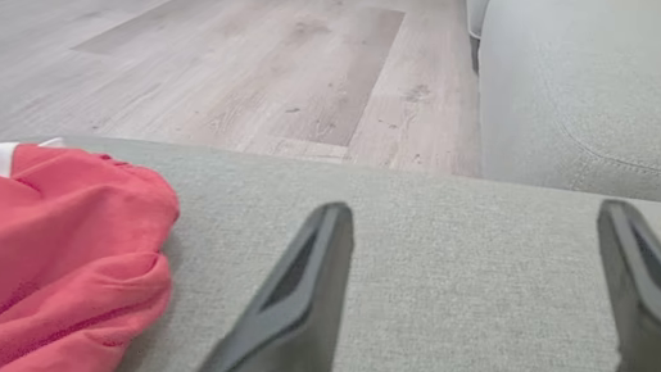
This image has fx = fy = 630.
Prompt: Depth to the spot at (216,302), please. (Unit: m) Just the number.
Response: 0.285

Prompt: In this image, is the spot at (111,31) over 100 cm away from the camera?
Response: Yes

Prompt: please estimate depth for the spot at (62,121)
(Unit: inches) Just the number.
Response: 50.5

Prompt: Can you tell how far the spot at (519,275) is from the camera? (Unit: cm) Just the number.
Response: 30.1

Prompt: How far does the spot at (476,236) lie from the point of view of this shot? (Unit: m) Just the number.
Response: 0.338

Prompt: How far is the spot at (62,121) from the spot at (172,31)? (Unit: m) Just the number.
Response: 0.628

